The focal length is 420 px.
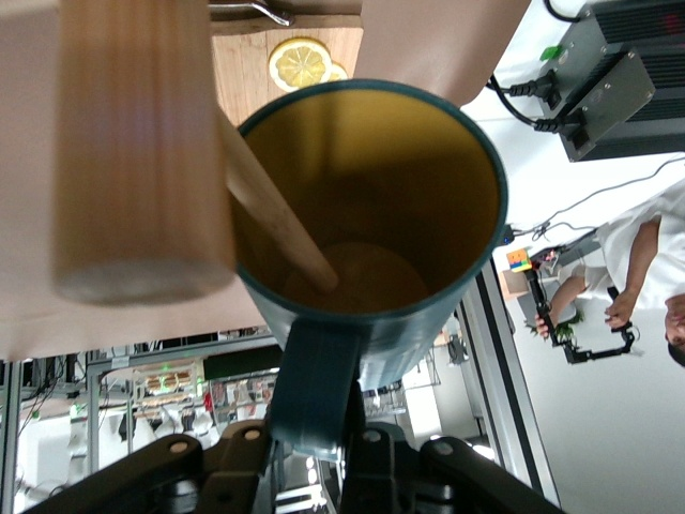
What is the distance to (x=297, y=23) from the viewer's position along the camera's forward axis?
0.351m

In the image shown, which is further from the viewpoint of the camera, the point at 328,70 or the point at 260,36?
the point at 328,70

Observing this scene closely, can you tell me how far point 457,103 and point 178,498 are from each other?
0.498 meters

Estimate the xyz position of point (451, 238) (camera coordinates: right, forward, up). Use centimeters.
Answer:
(4.0, 15.7, 0.9)

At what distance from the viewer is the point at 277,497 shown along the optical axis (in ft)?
0.425

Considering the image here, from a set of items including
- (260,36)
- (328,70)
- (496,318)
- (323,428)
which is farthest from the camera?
(496,318)

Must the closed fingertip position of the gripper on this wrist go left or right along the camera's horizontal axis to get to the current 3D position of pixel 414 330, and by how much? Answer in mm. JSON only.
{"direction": "right", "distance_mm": 29}

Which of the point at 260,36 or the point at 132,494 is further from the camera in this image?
the point at 260,36

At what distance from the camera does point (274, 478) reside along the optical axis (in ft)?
0.391

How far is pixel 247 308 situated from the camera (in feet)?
4.457

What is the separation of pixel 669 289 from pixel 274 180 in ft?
6.131

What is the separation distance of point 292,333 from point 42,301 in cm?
105.6

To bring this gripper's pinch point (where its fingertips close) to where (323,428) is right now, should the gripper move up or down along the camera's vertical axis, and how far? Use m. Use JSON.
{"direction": "up", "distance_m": 0.022}

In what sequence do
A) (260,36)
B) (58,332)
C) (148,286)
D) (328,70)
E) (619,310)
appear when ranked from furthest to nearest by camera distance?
1. (619,310)
2. (58,332)
3. (328,70)
4. (260,36)
5. (148,286)

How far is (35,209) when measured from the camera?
562 millimetres

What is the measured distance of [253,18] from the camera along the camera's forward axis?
346mm

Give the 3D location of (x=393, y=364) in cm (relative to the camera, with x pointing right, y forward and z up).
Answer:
(1.6, 13.7, -3.4)

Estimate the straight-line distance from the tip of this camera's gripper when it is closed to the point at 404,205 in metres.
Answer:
0.092

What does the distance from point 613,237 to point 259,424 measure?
1856 mm

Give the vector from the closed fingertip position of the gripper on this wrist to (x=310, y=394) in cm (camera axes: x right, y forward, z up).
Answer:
(0.2, -6.2, 2.9)

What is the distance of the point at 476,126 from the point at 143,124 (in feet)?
0.300

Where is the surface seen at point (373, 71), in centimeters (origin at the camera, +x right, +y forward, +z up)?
(2.8, 42.5, 19.6)

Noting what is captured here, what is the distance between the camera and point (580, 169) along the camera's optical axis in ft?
2.626

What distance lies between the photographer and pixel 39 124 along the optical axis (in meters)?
0.417

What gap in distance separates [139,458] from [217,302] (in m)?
1.147

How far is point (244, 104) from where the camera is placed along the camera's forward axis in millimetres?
425
